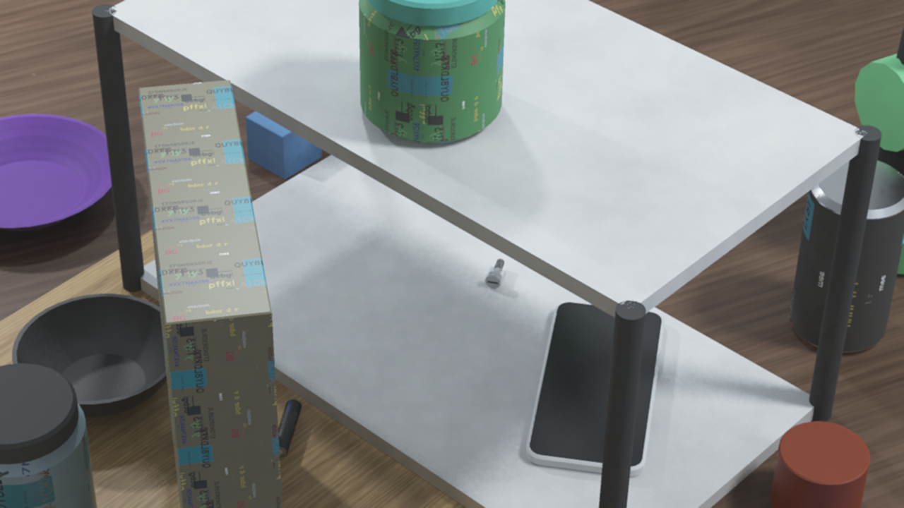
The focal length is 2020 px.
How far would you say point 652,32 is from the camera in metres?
1.264

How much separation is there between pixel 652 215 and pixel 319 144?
202 millimetres

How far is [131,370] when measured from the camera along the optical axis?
52.73 inches

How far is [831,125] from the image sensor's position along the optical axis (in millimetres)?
1188

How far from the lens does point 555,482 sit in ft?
4.111

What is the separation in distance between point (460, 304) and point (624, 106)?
0.796ft

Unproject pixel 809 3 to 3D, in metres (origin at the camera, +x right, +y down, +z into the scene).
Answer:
(0.304, -0.213, 1.722)

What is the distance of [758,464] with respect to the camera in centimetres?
128.1

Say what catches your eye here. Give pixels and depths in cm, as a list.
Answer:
- cylinder (820, 468): 121.7 cm
- bolt (495, 275): 139.4 cm

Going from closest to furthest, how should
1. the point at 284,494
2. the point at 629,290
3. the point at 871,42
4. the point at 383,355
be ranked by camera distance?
1. the point at 629,290
2. the point at 284,494
3. the point at 383,355
4. the point at 871,42

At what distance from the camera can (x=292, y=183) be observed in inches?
58.75

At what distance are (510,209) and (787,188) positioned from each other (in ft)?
0.520

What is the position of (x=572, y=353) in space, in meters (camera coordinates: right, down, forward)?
(0.079, 0.066, 1.336)

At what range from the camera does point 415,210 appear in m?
1.468

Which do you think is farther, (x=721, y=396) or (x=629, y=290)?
(x=721, y=396)

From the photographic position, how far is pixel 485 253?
1430 mm

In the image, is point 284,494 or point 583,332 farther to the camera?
point 583,332

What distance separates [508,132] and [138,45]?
1.864ft
